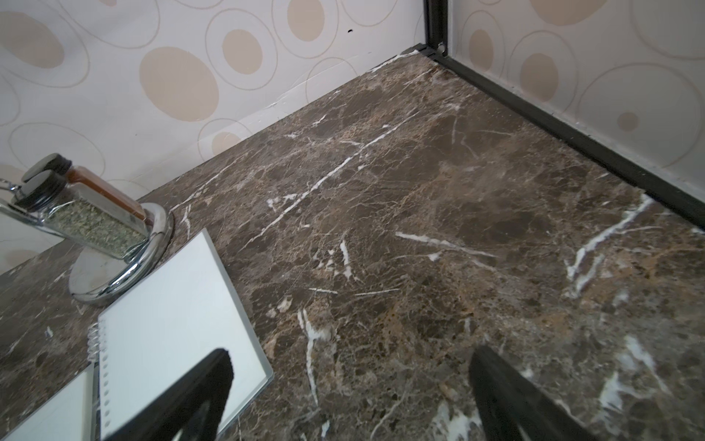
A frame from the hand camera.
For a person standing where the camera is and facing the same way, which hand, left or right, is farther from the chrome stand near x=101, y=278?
right
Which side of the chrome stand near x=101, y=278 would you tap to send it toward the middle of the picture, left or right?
left
